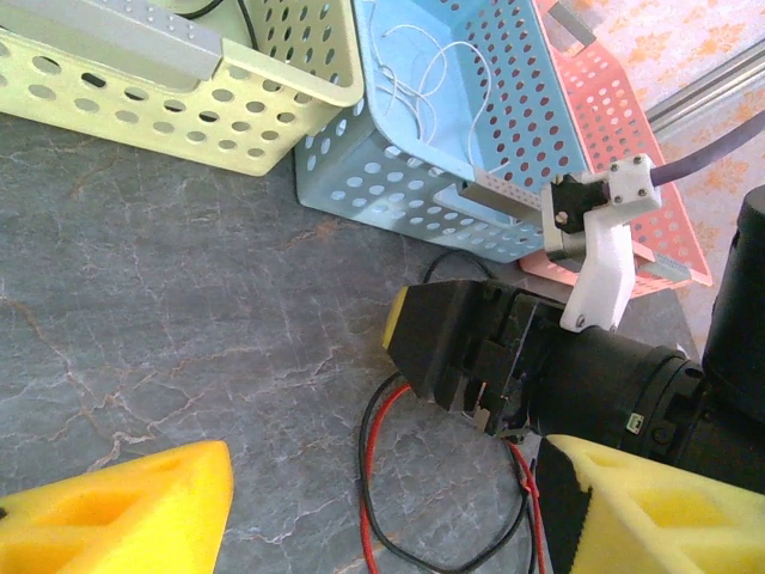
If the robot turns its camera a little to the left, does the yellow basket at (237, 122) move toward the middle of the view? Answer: yes
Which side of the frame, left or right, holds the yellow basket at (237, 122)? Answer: left
